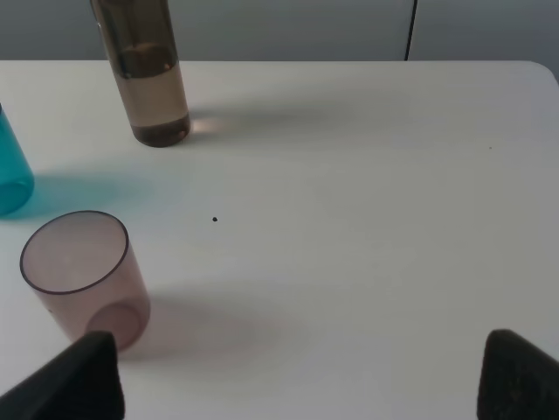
Of point column 64, row 104 and point column 410, row 198, nearest the camera position is point column 410, row 198.
The z-distance from the camera to the bottle @ column 150, row 79 is 50 centimeters.
In terms of distance to the camera, between point column 45, row 145 and point column 321, row 33 the larger belongs to point column 321, row 33.
Point column 99, row 162 is at a depth of 55 centimeters.
In this image, the depth of point column 321, row 106 is roughly 60 centimeters.
Looking through the camera, point column 232, row 153 is about 54 centimeters away.
